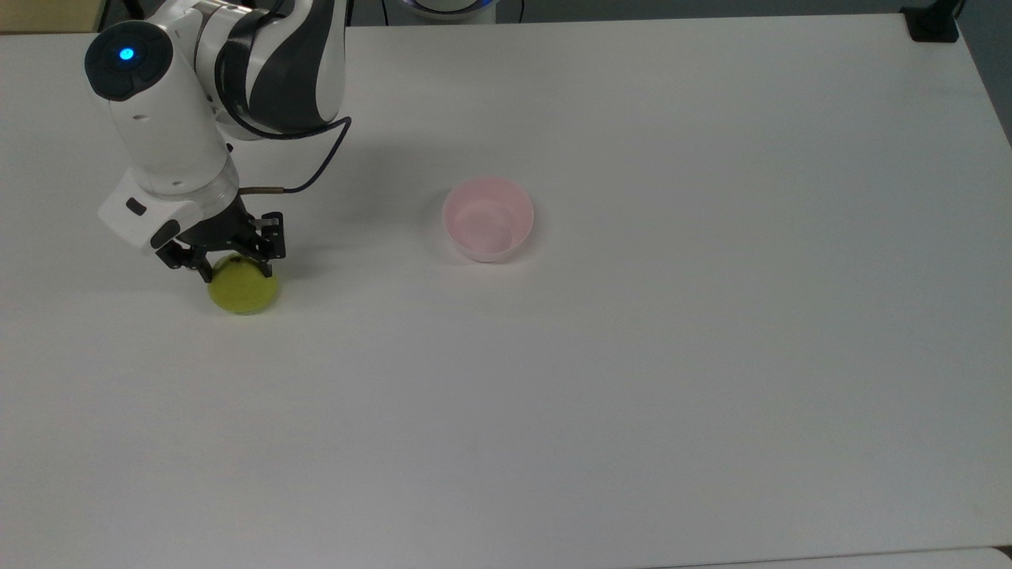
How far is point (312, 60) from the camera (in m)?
0.609
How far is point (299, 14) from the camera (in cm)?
61.5
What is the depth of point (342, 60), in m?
0.643
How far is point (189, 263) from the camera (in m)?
0.802
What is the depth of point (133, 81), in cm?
54.0
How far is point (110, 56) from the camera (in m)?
0.544
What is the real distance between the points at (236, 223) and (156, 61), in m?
0.218
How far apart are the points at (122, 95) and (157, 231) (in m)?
0.144
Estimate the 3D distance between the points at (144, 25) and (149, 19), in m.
0.015
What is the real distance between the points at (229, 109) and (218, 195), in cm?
8.2
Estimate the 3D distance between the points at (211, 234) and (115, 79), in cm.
20.6
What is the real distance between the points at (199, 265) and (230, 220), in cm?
11.8
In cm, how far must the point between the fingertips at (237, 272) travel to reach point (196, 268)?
5.4
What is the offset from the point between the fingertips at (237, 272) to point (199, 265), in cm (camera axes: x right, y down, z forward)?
-2.4, -0.7, -5.0
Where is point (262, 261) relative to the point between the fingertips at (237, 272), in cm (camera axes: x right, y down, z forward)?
4.3, -1.1, -3.6
